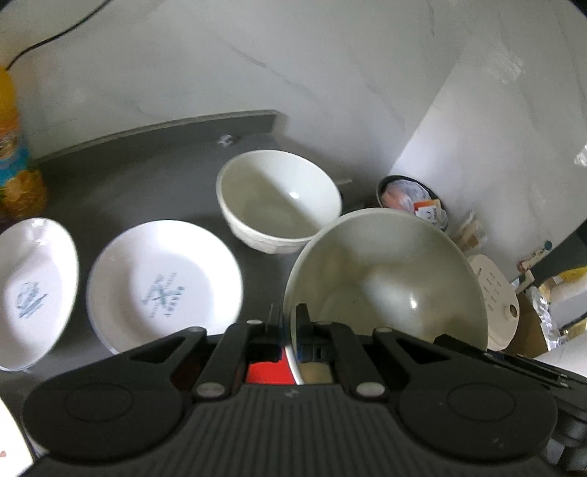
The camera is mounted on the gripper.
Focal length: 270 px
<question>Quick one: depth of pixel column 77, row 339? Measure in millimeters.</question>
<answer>approximately 225 millimeters</answer>
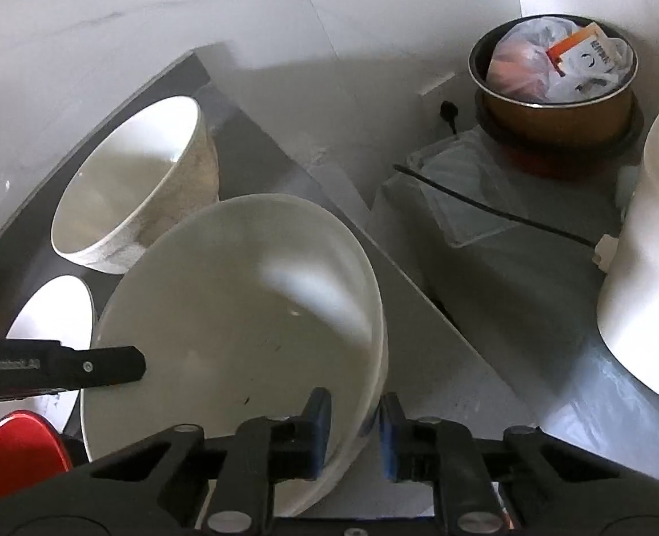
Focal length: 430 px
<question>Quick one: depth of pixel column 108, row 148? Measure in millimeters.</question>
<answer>approximately 325 millimeters</answer>
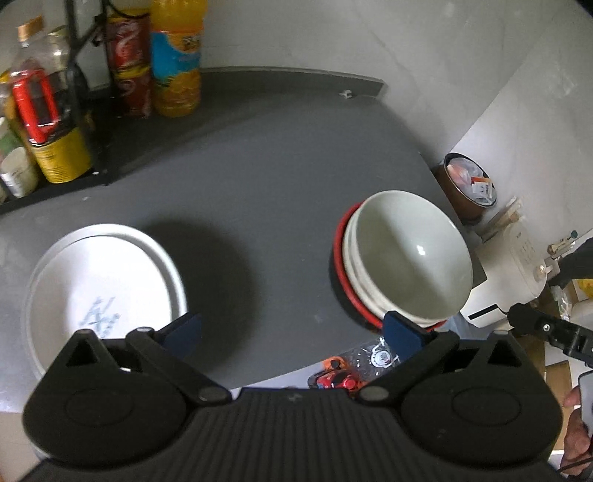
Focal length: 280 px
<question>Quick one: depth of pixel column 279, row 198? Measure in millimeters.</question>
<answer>approximately 380 millimeters</answer>
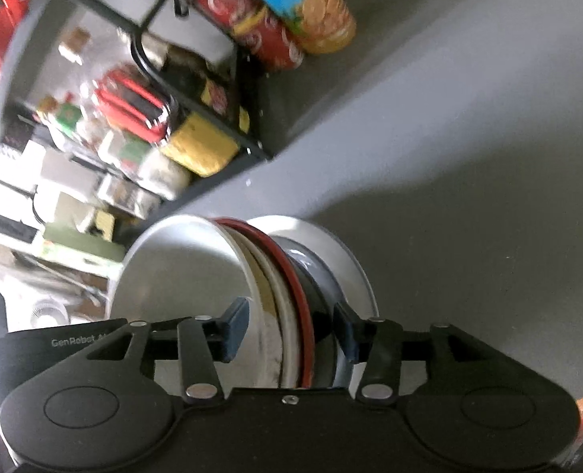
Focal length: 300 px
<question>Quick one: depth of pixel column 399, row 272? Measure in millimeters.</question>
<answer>approximately 221 millimeters</answer>
